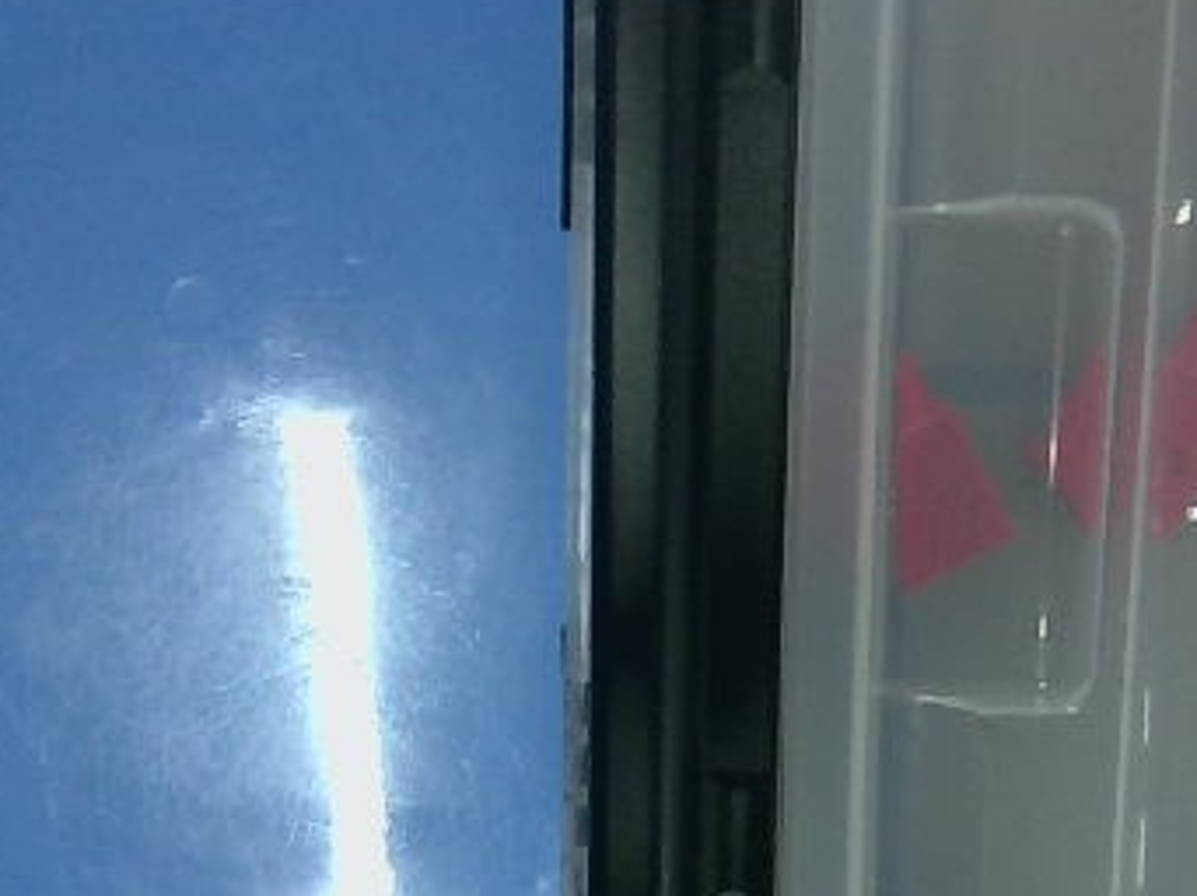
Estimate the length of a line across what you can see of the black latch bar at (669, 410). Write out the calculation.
Real span: about 3.2 cm
Endpoints: (594, 410), (786, 411)
Apparent span = sqrt((786 - 594)^2 + (411 - 410)^2) = 192 px
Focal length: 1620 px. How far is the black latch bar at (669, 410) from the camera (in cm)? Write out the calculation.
Depth = focal length * real span / apparent span = 1620 * 3.2 / 192 = 27.0 cm
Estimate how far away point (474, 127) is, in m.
0.419
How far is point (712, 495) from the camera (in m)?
0.272
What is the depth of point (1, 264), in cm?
42.5
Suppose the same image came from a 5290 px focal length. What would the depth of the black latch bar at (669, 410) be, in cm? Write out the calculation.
Depth = focal length * real span / apparent span = 5290 * 3.2 / 192 = 88.2 cm
